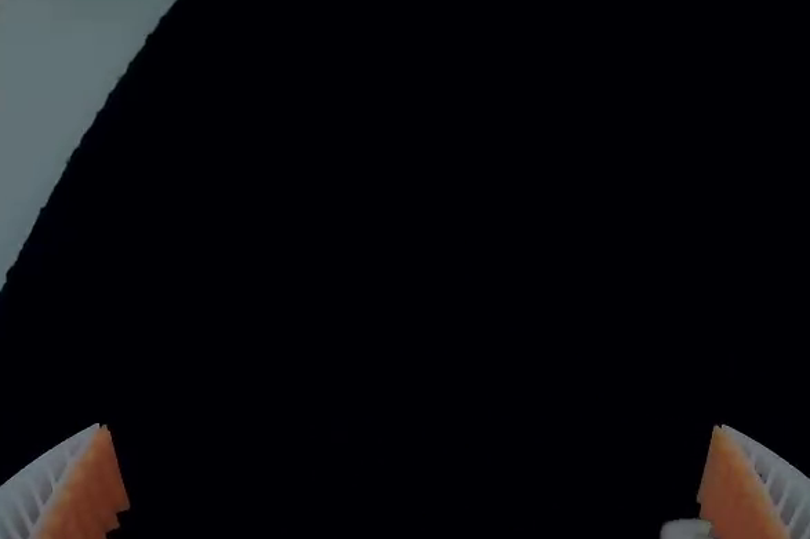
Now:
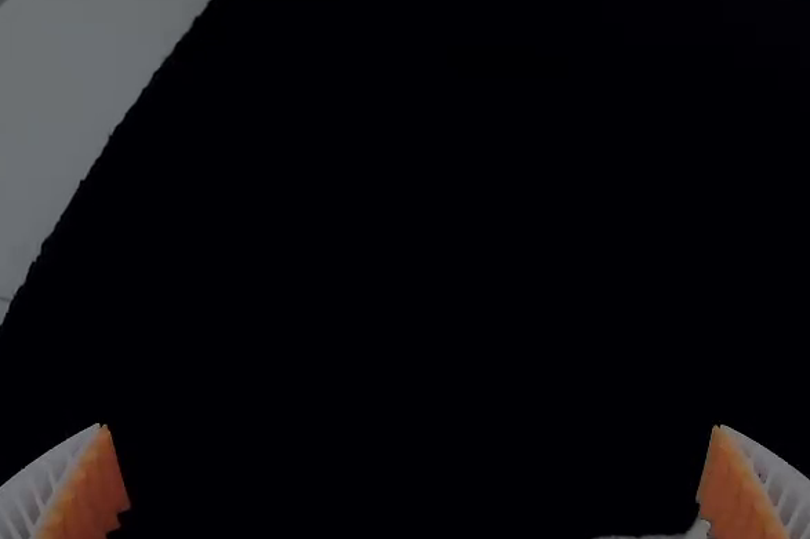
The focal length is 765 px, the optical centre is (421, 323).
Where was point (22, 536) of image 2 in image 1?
on the gripper
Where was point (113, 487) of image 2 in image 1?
on the gripper
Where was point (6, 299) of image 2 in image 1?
out of view
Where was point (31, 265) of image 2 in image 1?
out of view
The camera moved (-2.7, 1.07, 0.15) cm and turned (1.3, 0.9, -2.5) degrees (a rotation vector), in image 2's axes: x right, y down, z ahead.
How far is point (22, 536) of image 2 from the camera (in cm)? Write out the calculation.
Match in image 1: it moves with the camera, so can't triangulate
Depth by eye ≈ 9.0 cm
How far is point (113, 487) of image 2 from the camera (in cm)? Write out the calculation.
Match in image 1: it moves with the camera, so can't triangulate
Depth by eye ≈ 11.5 cm
